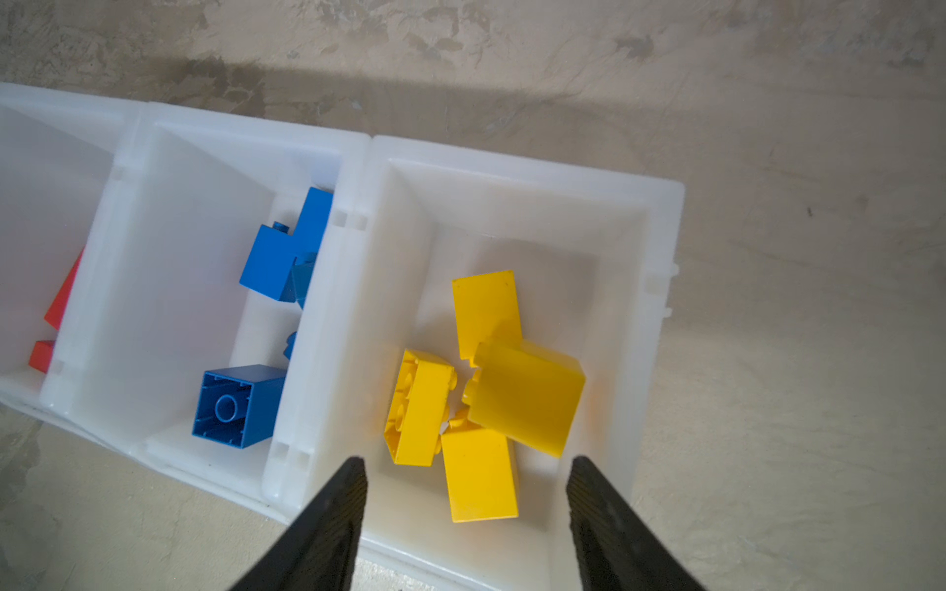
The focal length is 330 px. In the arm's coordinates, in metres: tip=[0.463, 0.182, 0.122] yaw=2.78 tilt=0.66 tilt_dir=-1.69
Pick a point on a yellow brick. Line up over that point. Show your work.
Yellow brick: pixel (520, 409)
Spot straight below the gripper: (490, 428)
Gap right in the picture ≈ 0.015 m
Gap up in the picture ≈ 0.011 m
Picture right, in the arm's axes = (cos(yaw), sin(yaw)) = (cos(2.78), sin(2.78)) = (-0.935, 0.354)
Picture up, in the arm's axes = (-sin(yaw), cos(yaw)) = (-0.354, -0.935)
Move = gap right · picture right + gap up · picture up = 0.015 · (-0.935, 0.354) + 0.011 · (-0.354, -0.935) = (-0.018, -0.005) m
Target = tip + move = (0.463, 0.182) + (-0.018, -0.005) = (0.445, 0.177) m
Length of the move = √((-0.018)² + (-0.005)²) = 0.019 m
Lined up before moving (within 0.02 m)? 0.019 < 0.02, so yes
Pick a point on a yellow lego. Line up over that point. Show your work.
Yellow lego: pixel (419, 413)
Spot straight below the gripper: (490, 428)
Gap right in the picture ≈ -0.035 m
Gap up in the picture ≈ 0.006 m
Picture right, in the arm's axes = (cos(yaw), sin(yaw)) = (cos(2.78), sin(2.78)) = (-0.935, 0.354)
Picture up, in the arm's axes = (-sin(yaw), cos(yaw)) = (-0.354, -0.935)
Move = gap right · picture right + gap up · picture up = -0.035 · (-0.935, 0.354) + 0.006 · (-0.354, -0.935) = (0.031, -0.018) m
Target = tip + move = (0.463, 0.182) + (0.031, -0.018) = (0.494, 0.164) m
Length of the move = √(0.031² + (-0.018)²) = 0.036 m
Lined up before moving (within 0.02 m)? 0.036 ≥ 0.02, so no
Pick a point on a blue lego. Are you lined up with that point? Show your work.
Blue lego: pixel (241, 392)
Spot straight below the gripper: (490, 428)
Gap right in the picture ≈ -0.138 m
Gap up in the picture ≈ 0.013 m
Picture right, in the arm's axes = (cos(yaw), sin(yaw)) = (cos(2.78), sin(2.78)) = (-0.935, 0.354)
Picture up, in the arm's axes = (-sin(yaw), cos(yaw)) = (-0.354, -0.935)
Move = gap right · picture right + gap up · picture up = -0.138 · (-0.935, 0.354) + 0.013 · (-0.354, -0.935) = (0.124, -0.061) m
Target = tip + move = (0.463, 0.182) + (0.124, -0.061) = (0.587, 0.121) m
Length of the move = √(0.124² + (-0.061)²) = 0.138 m
Lined up (within 0.02 m)? 0.138 ≥ 0.02, so no
